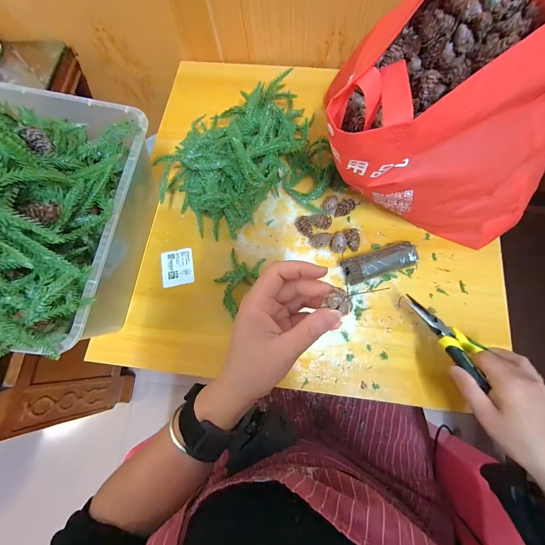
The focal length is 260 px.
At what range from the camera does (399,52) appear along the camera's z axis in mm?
350

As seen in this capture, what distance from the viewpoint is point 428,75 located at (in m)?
0.352

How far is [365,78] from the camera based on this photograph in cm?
23.6

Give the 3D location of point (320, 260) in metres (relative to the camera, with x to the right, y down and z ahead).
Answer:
(0.076, -0.018, 0.408)

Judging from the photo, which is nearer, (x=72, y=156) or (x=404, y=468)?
(x=72, y=156)

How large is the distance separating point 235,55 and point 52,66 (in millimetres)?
363

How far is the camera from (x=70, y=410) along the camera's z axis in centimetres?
64.1

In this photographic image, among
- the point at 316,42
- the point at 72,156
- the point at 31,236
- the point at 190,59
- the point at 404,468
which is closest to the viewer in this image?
the point at 31,236

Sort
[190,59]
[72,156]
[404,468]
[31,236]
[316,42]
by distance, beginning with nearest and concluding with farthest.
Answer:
[31,236] < [72,156] < [404,468] < [316,42] < [190,59]

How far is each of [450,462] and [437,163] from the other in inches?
16.51

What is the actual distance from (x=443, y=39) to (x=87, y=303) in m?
0.544

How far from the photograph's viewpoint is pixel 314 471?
0.896 ft

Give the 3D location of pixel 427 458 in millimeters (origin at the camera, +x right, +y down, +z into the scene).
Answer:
(233, 278, 377)

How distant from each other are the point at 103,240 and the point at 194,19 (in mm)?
485

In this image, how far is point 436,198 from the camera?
1.087ft

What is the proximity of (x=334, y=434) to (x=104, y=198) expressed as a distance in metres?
0.447

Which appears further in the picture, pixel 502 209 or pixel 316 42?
pixel 316 42

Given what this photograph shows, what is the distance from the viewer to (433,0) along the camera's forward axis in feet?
1.080

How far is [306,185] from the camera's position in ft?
1.481

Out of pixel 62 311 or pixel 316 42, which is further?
pixel 316 42

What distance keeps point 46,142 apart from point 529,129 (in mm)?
522

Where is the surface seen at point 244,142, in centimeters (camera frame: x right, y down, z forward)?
(-4.3, -20.9, 43.1)

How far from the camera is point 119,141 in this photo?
0.356 meters
